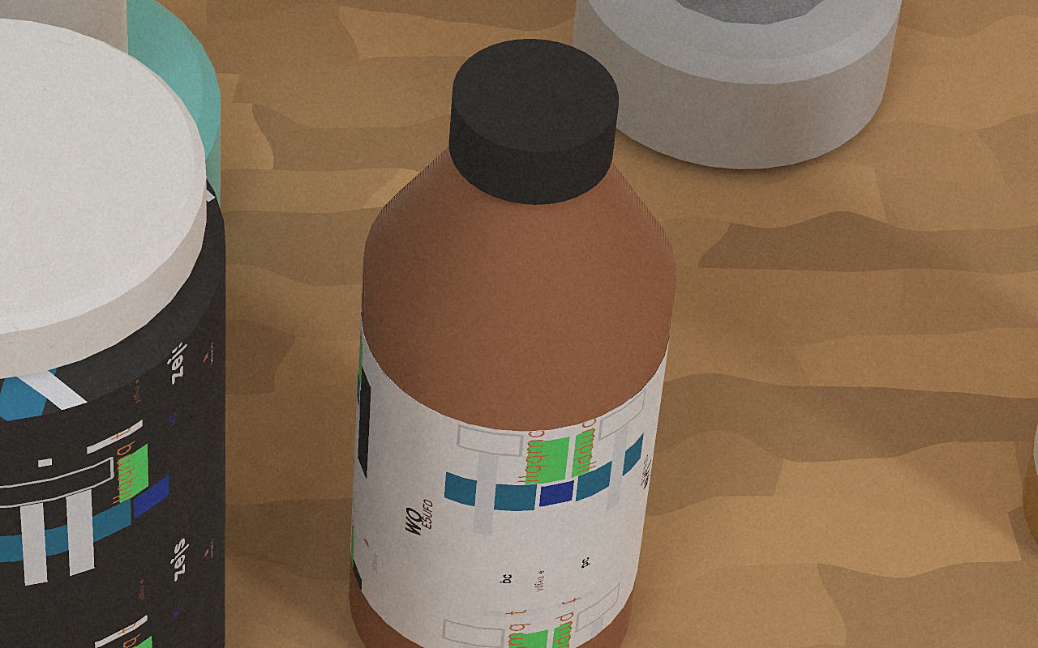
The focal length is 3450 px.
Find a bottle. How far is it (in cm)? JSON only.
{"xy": [509, 372], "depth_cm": 63.0}
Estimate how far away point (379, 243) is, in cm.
64.5
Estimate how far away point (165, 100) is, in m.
0.616
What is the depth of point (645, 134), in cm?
81.2
